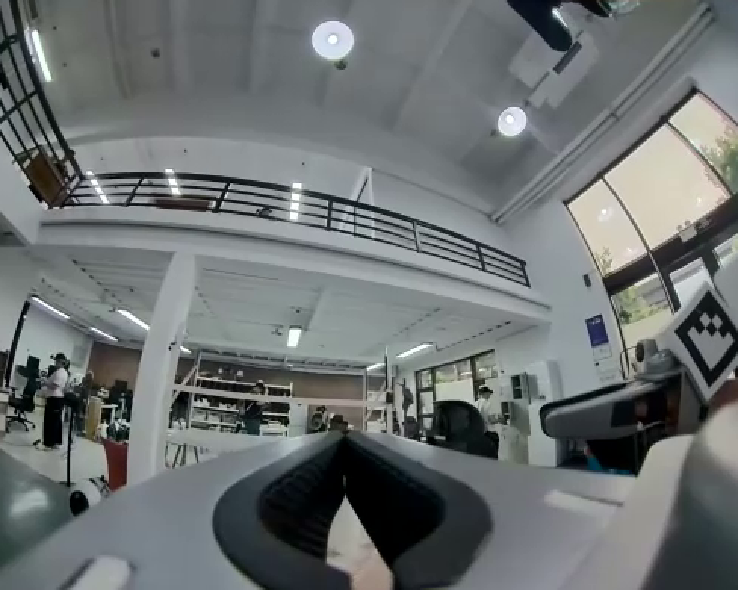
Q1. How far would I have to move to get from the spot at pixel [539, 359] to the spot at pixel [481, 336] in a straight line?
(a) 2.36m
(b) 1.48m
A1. (b) 1.48m

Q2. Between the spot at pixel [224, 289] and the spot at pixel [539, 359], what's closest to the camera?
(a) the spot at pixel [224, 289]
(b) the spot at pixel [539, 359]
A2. (a) the spot at pixel [224, 289]

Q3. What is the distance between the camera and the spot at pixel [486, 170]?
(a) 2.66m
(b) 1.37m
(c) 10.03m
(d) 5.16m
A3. (d) 5.16m

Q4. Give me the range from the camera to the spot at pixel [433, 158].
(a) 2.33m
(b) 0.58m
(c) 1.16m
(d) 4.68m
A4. (d) 4.68m

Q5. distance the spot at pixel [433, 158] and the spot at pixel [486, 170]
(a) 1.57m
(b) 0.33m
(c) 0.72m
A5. (a) 1.57m

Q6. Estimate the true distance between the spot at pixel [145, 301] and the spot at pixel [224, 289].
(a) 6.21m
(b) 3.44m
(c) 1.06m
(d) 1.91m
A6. (d) 1.91m

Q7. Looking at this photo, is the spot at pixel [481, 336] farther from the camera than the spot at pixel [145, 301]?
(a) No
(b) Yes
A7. (b) Yes

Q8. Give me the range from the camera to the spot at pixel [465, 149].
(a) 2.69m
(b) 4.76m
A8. (b) 4.76m

